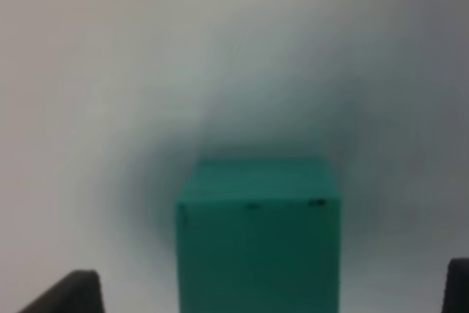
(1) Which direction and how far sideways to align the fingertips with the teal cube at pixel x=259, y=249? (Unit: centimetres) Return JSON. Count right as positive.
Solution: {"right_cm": -0.1}
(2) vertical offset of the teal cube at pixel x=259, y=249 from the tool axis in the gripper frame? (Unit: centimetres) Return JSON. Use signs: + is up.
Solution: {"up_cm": 1.2}
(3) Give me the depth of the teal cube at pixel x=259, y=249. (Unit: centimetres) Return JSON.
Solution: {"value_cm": 11.3}
